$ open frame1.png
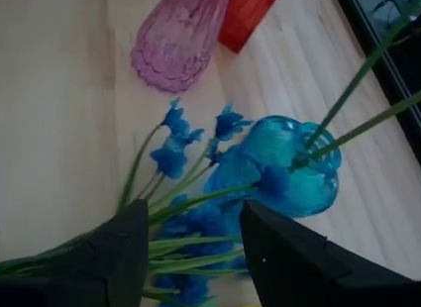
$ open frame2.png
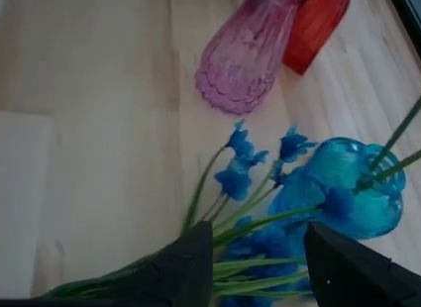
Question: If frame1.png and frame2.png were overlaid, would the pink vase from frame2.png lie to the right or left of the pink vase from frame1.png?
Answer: right

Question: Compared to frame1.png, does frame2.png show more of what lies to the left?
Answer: yes

